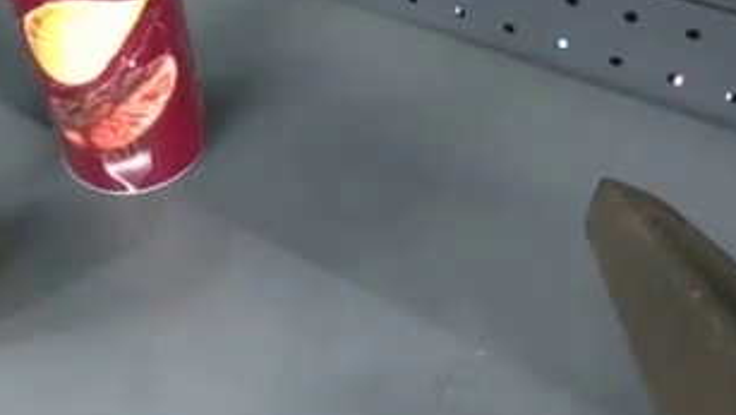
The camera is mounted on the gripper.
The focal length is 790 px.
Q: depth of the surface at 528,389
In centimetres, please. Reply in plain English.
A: In camera coordinates, the surface at 528,389 has a depth of 28.3 centimeters.
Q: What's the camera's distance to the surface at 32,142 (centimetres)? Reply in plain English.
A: The estimated depth of the surface at 32,142 from the camera is 34.8 centimeters.
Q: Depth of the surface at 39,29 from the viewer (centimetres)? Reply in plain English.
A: From the look of it, the surface at 39,29 is 26.1 centimeters from the camera.
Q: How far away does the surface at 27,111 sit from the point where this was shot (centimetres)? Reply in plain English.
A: The surface at 27,111 sits 36.1 centimeters from the camera.
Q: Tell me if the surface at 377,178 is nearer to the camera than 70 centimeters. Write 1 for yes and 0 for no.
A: 1
